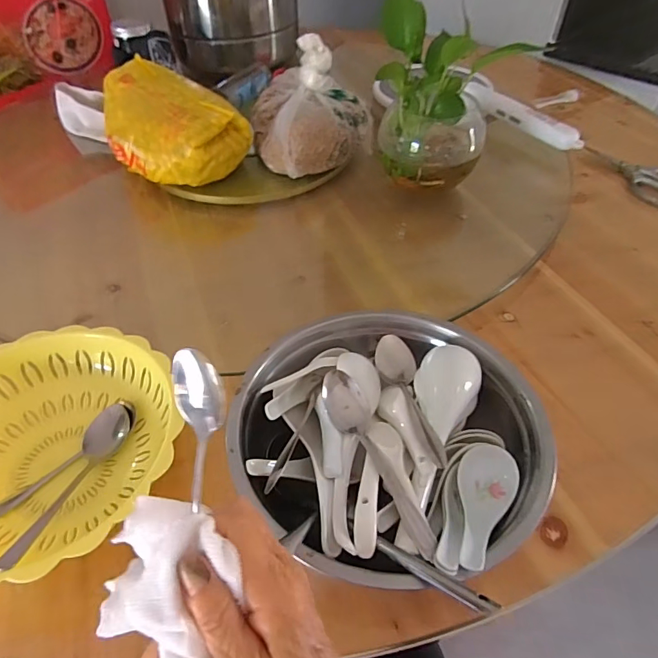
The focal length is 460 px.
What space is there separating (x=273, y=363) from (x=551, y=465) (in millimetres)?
248

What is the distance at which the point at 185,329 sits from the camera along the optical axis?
54.9cm

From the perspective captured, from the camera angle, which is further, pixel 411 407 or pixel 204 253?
pixel 204 253

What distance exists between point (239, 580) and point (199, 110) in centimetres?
65.6

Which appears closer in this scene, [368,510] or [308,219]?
[368,510]

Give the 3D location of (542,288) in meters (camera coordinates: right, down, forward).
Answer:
(0.274, -0.049, 0.620)

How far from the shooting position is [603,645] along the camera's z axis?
0.903 meters

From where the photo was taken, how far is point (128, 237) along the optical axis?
0.682 metres

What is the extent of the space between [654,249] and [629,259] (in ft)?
0.110

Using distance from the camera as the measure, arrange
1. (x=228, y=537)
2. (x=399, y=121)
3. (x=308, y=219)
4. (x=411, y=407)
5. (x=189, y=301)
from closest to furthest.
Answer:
(x=228, y=537) → (x=411, y=407) → (x=189, y=301) → (x=399, y=121) → (x=308, y=219)

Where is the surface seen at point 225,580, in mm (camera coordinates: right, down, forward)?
(-46, 113, 194)

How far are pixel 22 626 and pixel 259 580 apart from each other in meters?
0.277

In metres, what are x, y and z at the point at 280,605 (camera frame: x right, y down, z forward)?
(-0.022, 0.122, 0.192)

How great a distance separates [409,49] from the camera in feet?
1.948

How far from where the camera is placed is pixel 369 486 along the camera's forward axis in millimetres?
352

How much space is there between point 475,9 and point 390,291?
99.1 cm

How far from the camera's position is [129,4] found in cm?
129.5

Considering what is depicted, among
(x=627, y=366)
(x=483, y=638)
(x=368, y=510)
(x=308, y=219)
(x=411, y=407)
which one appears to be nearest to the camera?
(x=368, y=510)

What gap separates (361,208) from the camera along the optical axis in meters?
0.744

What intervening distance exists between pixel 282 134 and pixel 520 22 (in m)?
0.802

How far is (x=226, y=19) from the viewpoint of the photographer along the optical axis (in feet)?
3.281

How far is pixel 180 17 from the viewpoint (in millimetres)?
993

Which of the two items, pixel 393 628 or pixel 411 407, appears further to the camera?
pixel 411 407
